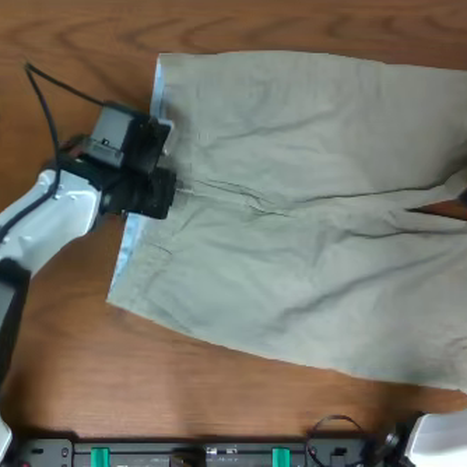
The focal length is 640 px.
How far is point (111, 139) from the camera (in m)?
0.710
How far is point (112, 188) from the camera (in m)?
0.673
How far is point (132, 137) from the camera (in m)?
0.730
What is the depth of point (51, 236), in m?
0.566
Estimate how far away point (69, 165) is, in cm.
65.9
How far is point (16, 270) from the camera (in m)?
0.481
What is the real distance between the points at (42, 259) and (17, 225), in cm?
4.5
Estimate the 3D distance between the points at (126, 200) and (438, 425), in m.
0.416
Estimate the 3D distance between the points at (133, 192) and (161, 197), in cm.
5.1
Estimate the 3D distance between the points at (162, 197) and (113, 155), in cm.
12.4
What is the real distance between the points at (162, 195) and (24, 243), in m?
0.319
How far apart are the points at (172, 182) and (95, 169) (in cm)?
16.5
